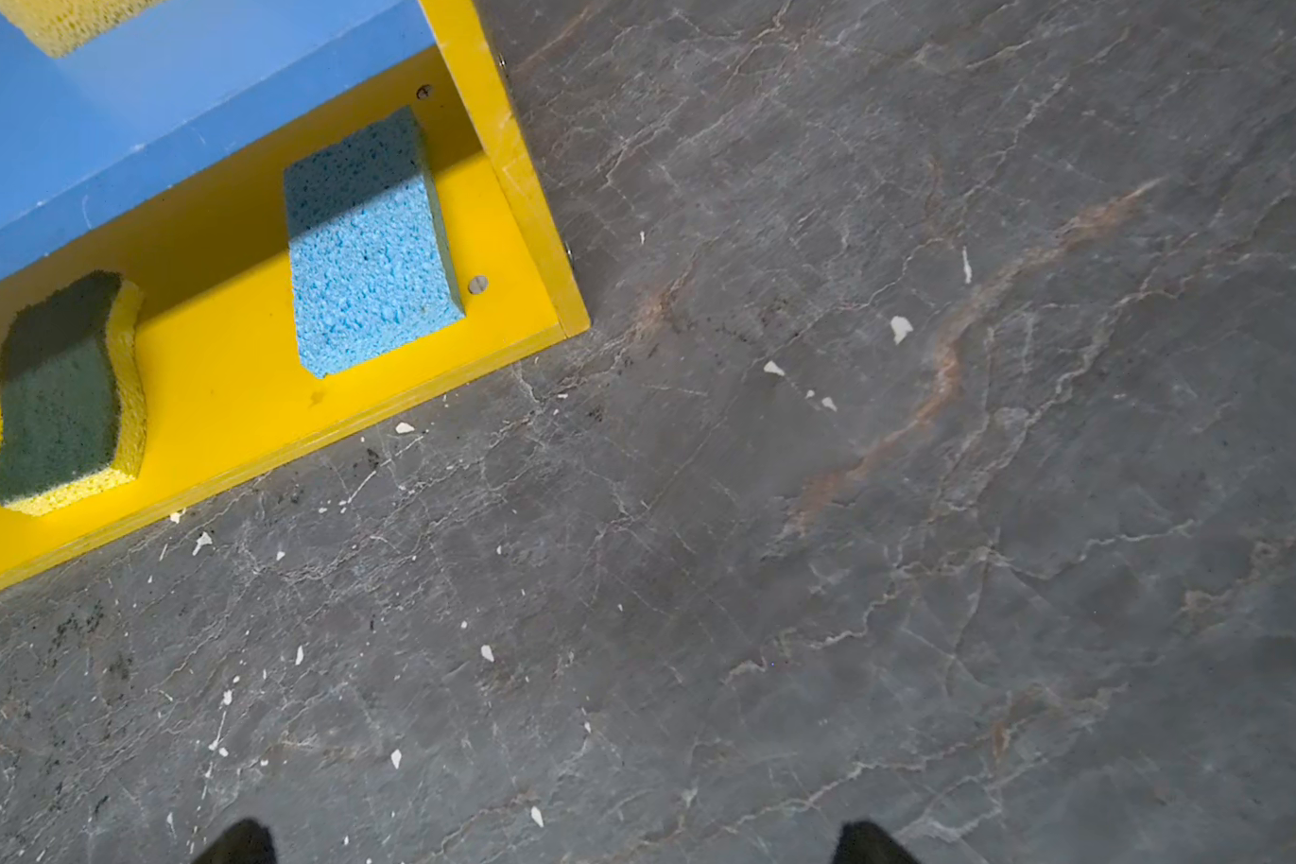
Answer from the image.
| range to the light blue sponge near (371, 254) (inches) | 11.7 |
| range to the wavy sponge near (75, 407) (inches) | 12.0 |
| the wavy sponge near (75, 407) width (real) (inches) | 2.9 |
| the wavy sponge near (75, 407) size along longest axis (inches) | 4.6 |
